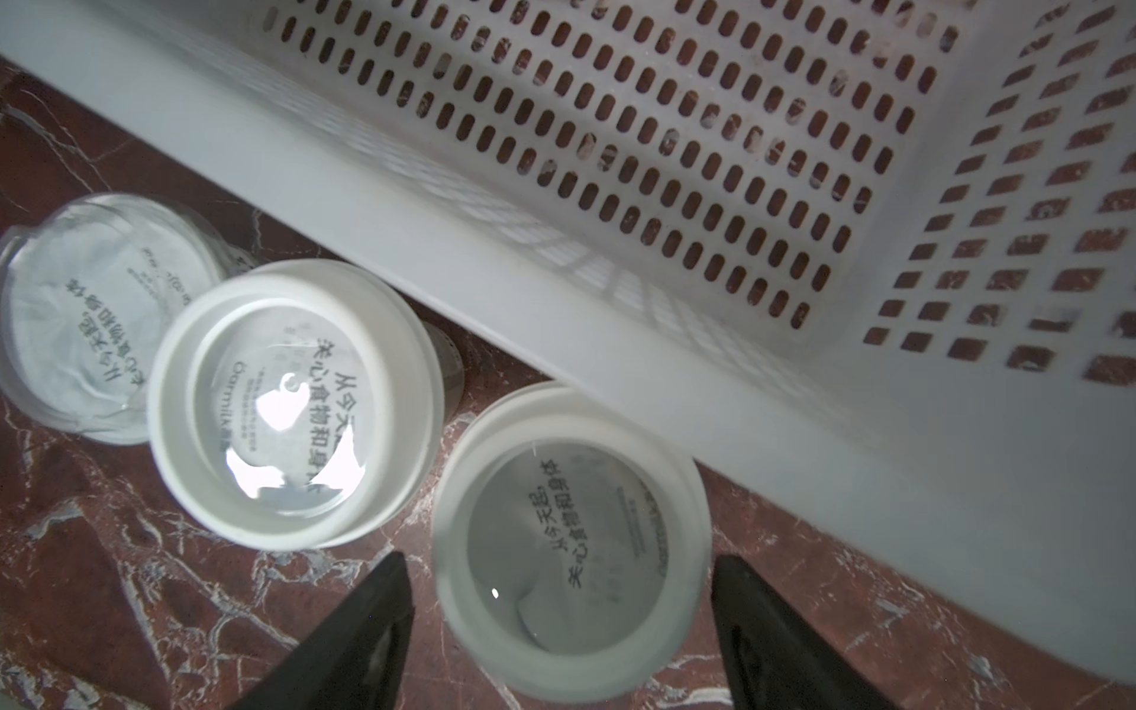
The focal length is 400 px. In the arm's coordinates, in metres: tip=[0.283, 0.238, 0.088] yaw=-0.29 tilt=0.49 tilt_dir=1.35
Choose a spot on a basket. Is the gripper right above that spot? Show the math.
Basket: pixel (778, 215)
Going straight down, the gripper lands at: (567, 480)
Offset right in the picture: about 0.084 m
Offset up in the picture: about 0.101 m
Picture right, in the arm's axes = (cos(yaw), sin(yaw)) = (cos(-0.29), sin(-0.29)) = (0.958, -0.286)
Picture up, in the arm's axes = (-sin(yaw), cos(yaw)) = (0.286, 0.958)
Move = offset right * picture right + offset up * picture up = 0.084 * (0.958, -0.286) + 0.101 * (0.286, 0.958) = (0.109, 0.073) m
New position = tip + move = (0.283, 0.238) + (0.109, 0.073) = (0.392, 0.311) m
Length of the move = sqrt(0.109^2 + 0.073^2) = 0.131 m
Lined up (within 0.02 m)? 0.131 >= 0.02, so no
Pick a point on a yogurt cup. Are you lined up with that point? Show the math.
Yogurt cup: pixel (574, 513)
Going straight down, the gripper lands at: (567, 480)
Offset right in the picture: about 0.003 m
Offset up in the picture: about 0.014 m, ignoring height (the point only appears below the landing spot because of the viewpoint)
Picture right, in the arm's axes = (cos(yaw), sin(yaw)) = (cos(-0.29), sin(-0.29)) = (0.958, -0.286)
Picture up, in the arm's axes = (-sin(yaw), cos(yaw)) = (0.286, 0.958)
Move = offset right * picture right + offset up * picture up = 0.003 * (0.958, -0.286) + 0.014 * (0.286, 0.958) = (0.007, 0.013) m
New position = tip + move = (0.283, 0.238) + (0.007, 0.013) = (0.290, 0.251) m
Length of the move = sqrt(0.007^2 + 0.013^2) = 0.015 m
Lined up (within 0.02 m)? 0.015 < 0.02, so yes
